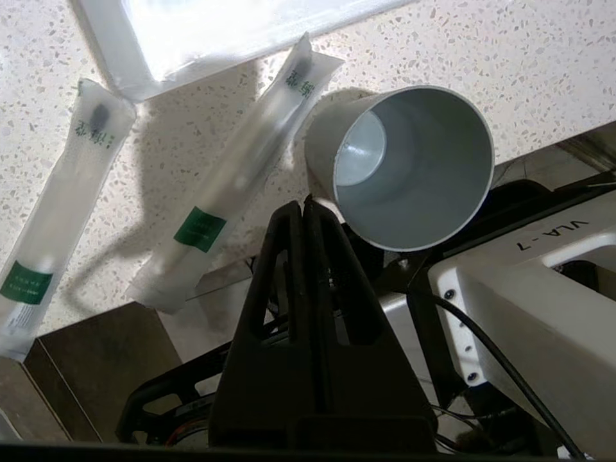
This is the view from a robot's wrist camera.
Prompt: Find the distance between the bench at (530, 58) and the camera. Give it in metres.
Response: 0.309

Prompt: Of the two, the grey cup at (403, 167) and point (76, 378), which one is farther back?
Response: point (76, 378)

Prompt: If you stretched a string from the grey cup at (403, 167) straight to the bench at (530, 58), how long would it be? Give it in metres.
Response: 0.128

